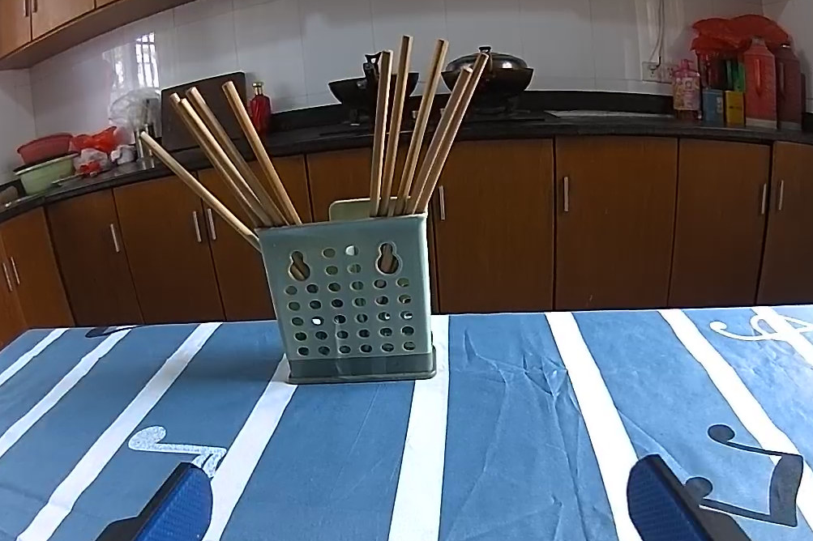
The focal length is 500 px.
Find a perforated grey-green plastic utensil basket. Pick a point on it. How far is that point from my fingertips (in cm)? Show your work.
Where the fingertips would meet: pixel (425, 458), depth ~ 12.9 cm
Perforated grey-green plastic utensil basket: pixel (356, 318), depth ~ 40.0 cm
Ahead = object depth - fingertip depth = 40.0 - 12.9 = 27.1 cm
Right of the fingertips ~ -5.3 cm
Down from the fingertips ~ -3.8 cm
Distance = sqrt(ahead**2 + right**2 + down**2) = sqrt(27.1**2 + (-5.3)**2 + (-3.8)**2) = 27.9 cm
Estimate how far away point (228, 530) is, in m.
0.271
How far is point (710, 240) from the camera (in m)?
1.462
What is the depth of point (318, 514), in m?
0.285
